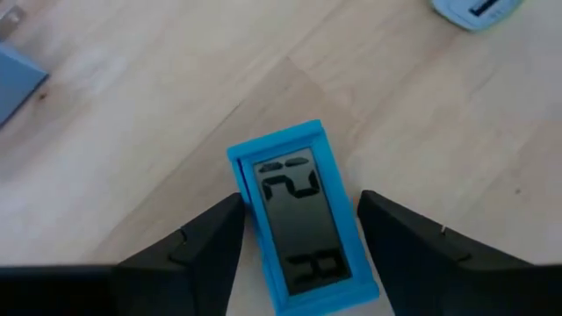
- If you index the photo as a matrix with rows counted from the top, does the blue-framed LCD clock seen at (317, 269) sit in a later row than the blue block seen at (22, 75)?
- yes
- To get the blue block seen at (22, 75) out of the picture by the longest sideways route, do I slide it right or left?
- right
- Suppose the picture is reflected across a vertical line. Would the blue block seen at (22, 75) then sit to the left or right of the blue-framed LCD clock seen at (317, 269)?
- right
